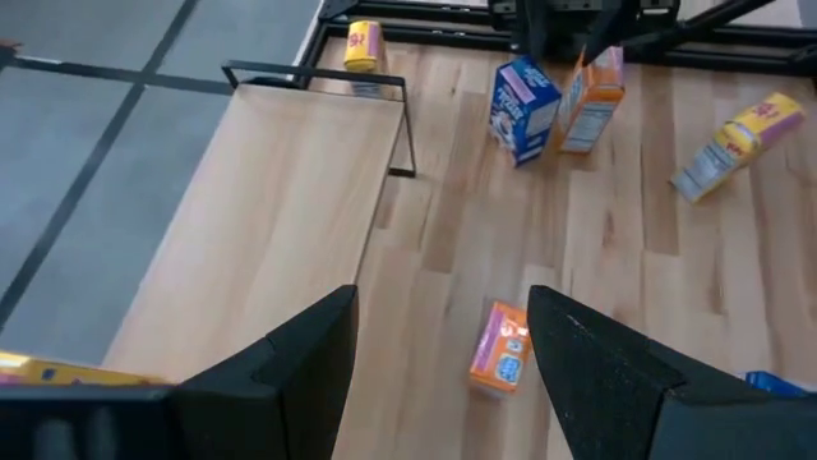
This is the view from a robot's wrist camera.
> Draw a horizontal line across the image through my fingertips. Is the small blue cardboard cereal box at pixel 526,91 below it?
No.
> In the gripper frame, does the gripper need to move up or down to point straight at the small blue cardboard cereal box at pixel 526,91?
Up.
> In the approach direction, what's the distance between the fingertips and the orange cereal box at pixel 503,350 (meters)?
Approximately 0.199 meters.
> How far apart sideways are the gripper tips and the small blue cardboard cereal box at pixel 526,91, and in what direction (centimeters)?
Right 11.8 centimeters.
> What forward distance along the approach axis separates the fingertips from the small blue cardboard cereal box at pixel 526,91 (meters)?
Approximately 0.393 meters.
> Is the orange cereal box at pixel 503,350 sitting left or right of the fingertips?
Right.
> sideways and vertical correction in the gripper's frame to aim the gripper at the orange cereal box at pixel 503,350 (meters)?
Right 0.067 meters / down 0.157 meters.
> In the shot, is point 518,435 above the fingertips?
No.
